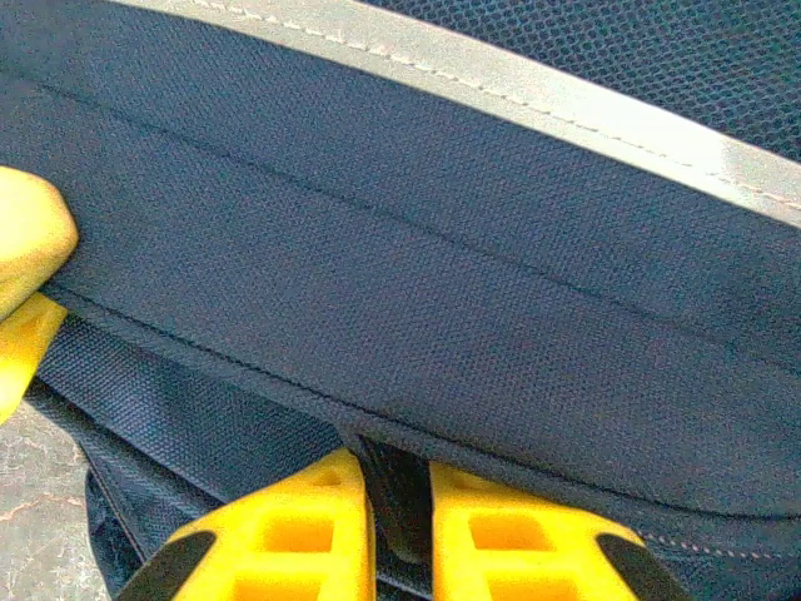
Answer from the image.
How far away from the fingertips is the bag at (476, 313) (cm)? About 4cm
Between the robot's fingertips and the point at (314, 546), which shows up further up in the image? The robot's fingertips
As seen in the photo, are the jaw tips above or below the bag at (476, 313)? Below
